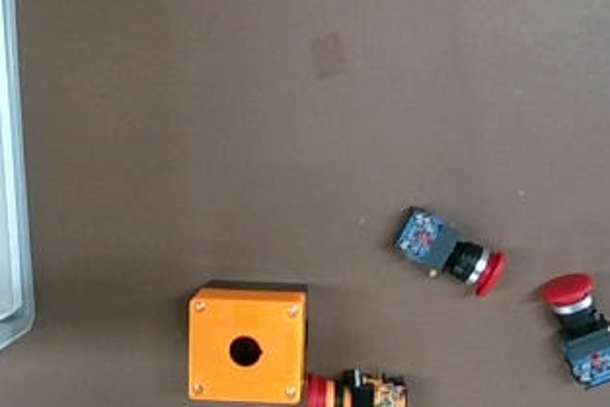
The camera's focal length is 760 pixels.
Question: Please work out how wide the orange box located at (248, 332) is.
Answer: About 7.9cm.

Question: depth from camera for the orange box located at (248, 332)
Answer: About 51.7cm.

